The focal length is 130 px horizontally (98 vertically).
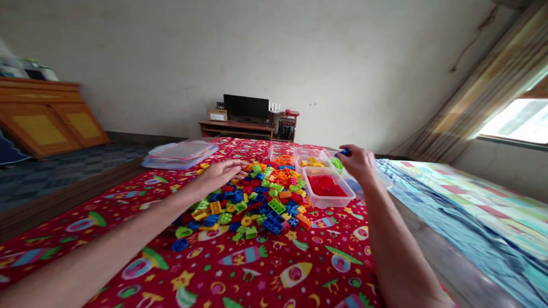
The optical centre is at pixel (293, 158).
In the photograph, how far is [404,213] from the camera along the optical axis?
15.49 inches

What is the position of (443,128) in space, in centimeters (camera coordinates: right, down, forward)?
(211.5, -55.7, 190.4)

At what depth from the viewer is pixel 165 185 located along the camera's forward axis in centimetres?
37.3

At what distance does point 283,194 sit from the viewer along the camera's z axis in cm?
34.2

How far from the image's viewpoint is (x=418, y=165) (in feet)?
5.182

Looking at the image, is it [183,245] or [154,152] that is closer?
[183,245]

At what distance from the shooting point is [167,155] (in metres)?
0.454

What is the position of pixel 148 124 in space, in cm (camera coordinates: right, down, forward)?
(-204.2, -62.0, 187.7)

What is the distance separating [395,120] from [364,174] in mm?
2376

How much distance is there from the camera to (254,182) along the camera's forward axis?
0.362 metres

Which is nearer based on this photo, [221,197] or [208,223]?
[208,223]

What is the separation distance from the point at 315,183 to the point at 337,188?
0.073m

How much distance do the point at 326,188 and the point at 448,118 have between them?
250.3cm

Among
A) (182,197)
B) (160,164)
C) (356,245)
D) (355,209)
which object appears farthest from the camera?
(160,164)

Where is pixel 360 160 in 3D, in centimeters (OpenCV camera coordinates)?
(13.5, 0.7, 27.5)

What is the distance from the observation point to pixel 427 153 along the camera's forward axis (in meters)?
2.221

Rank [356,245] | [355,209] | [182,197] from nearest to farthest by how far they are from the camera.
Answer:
[182,197]
[356,245]
[355,209]

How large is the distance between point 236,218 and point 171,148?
0.443 m

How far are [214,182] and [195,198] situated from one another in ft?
0.129

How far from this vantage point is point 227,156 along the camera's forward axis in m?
0.582

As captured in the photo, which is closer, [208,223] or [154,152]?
[208,223]

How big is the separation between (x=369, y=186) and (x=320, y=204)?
170 mm

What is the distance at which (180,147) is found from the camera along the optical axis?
1.682ft
